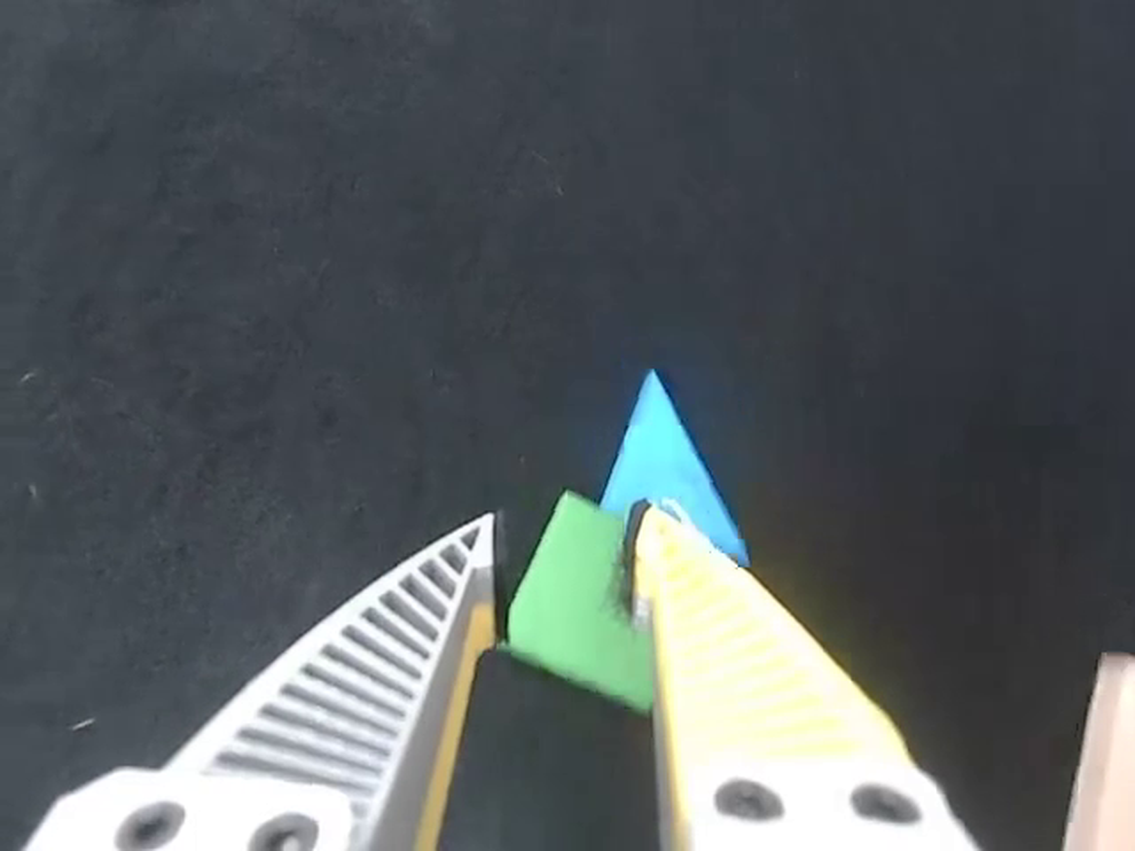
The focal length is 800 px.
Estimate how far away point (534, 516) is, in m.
0.182
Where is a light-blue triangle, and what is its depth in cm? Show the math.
Location: (660, 461)
Edge pixels: (612, 511), (705, 464)
Span in pixels = √((705 − 612)² + (511 − 464)²) = 104 px
Real span ≈ 2.4 cm
Distance from the camera = focal length × real span ÷ span in pixels = 800 × 2.4 ÷ 104 = 18.5 cm
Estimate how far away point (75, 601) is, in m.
0.173
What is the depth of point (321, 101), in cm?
20.1
